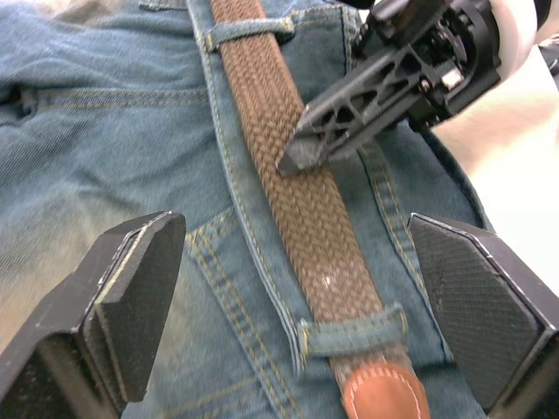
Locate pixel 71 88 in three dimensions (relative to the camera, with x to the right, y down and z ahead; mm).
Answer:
(-105, -61, 171)

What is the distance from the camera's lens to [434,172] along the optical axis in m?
0.17

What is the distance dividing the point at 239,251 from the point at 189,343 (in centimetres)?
4.0

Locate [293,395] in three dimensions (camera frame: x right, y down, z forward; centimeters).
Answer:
(0.5, 6.6, 12.1)

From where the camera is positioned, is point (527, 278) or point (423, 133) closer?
point (527, 278)

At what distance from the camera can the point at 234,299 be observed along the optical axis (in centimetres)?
13.5

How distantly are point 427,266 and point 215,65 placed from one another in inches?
5.46

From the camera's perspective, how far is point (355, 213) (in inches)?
6.03

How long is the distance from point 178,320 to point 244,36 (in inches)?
5.59

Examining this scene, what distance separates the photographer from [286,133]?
15.1 centimetres

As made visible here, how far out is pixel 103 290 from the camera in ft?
0.21

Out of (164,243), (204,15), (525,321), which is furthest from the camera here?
(204,15)

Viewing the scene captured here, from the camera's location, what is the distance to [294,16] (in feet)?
0.62

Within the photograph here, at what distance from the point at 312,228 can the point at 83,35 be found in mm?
169

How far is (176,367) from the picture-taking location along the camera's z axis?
124mm

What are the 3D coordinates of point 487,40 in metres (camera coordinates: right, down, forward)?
(0.080, -0.064, 0.129)

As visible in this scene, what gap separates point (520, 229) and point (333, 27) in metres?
0.15

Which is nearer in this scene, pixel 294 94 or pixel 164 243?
pixel 164 243

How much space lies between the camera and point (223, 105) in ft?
0.54

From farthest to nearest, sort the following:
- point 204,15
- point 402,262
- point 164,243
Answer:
point 204,15
point 402,262
point 164,243

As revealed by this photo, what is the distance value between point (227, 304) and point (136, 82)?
0.13 metres

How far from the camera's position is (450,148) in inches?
7.77

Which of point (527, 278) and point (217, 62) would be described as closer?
point (527, 278)
